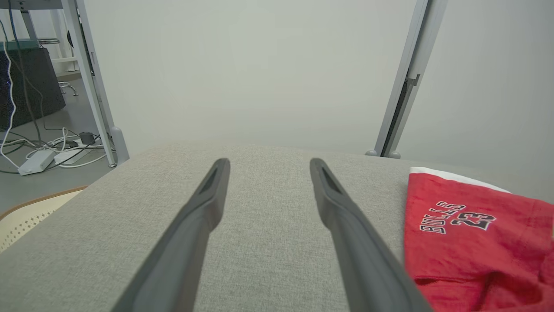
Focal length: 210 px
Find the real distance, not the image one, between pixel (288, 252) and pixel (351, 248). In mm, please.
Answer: 177 mm.
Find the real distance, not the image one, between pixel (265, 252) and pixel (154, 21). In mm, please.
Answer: 746 mm.
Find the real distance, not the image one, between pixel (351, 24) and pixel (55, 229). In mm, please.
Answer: 739 mm.
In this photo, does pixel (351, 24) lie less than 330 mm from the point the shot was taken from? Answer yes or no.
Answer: No.
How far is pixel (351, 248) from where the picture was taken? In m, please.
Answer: 0.064 m.
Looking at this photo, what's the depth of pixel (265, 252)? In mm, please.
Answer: 221 mm.
